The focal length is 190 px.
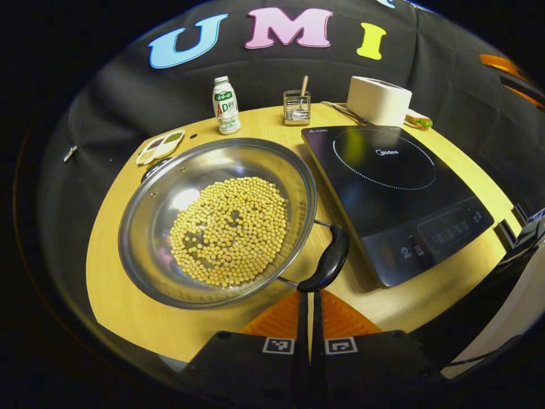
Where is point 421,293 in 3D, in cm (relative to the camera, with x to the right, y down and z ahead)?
(18.5, 13.4, 14.8)

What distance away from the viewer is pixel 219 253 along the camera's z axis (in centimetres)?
22.1

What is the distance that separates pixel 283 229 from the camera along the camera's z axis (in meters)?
0.230

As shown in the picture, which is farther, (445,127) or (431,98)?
(445,127)

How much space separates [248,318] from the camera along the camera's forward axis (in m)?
0.173

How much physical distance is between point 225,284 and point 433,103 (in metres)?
1.215

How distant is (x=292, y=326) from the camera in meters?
0.080

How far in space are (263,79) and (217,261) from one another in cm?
75.8

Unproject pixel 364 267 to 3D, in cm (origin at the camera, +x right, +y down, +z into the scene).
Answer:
(11.2, 9.1, 19.3)

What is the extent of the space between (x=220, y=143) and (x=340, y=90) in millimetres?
738

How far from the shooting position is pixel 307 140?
0.319 meters

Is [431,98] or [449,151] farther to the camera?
[431,98]

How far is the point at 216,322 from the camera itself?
0.562 feet

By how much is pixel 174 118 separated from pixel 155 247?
0.675 m

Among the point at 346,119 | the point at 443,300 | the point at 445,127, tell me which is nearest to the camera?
the point at 443,300

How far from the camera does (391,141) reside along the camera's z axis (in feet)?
0.954

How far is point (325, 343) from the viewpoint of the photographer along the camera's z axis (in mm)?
58

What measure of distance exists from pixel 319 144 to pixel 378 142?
4.72 inches

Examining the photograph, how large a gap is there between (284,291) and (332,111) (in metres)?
0.641

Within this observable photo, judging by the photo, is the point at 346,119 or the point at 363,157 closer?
the point at 363,157

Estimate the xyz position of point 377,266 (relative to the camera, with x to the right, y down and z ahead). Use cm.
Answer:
(10.3, 7.2, 15.0)

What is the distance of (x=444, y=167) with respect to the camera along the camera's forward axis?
8.79 inches

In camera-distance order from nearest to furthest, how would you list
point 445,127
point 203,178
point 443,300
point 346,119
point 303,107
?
point 443,300, point 203,178, point 303,107, point 346,119, point 445,127
